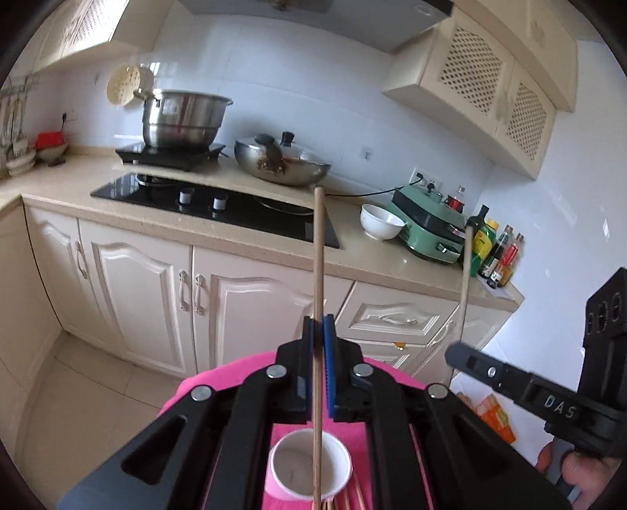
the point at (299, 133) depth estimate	34 in
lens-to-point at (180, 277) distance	21 in
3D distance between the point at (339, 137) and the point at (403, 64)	16 in
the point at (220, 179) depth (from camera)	23 in
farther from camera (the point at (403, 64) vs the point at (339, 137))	The point at (339, 137)
